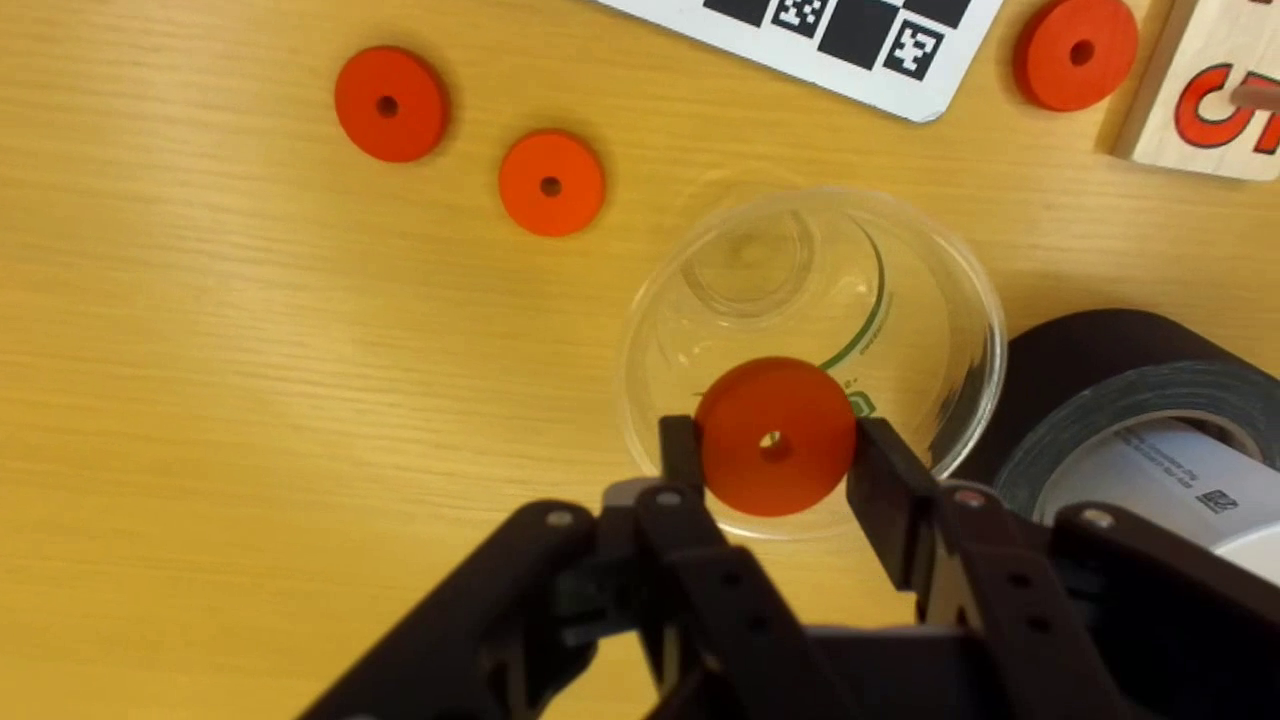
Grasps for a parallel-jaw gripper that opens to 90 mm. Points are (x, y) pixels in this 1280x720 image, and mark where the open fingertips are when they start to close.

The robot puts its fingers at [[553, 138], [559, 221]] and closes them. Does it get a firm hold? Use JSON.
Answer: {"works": false, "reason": "too_narrow"}

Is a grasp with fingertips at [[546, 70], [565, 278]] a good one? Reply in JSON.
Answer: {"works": true}

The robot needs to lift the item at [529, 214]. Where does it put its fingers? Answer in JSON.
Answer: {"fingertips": [[478, 140], [625, 219]]}

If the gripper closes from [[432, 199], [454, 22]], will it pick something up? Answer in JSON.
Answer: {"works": false, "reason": "slips"}

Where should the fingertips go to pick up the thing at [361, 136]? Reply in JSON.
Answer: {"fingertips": [[355, 13], [433, 186]]}

